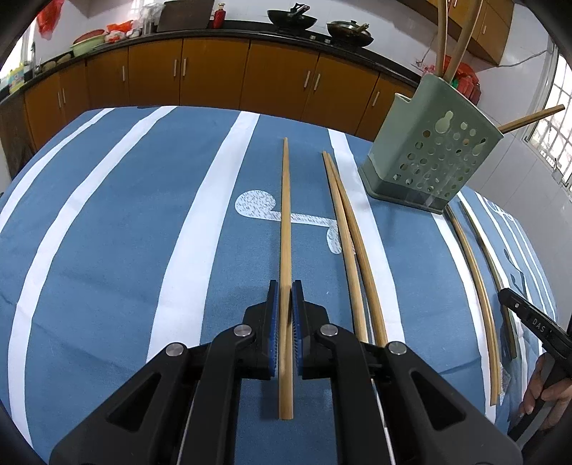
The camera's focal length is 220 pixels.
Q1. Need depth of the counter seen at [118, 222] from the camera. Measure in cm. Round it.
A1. roughly 13cm

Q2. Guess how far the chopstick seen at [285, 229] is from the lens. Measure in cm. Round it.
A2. roughly 16cm

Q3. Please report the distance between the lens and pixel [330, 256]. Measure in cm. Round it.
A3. roughly 16cm

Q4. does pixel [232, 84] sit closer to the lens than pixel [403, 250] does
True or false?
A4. false

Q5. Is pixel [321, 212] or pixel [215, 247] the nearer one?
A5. pixel [215, 247]

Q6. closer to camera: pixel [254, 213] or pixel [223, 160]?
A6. pixel [254, 213]

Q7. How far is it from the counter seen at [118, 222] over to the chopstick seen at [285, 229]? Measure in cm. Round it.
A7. roughly 13cm

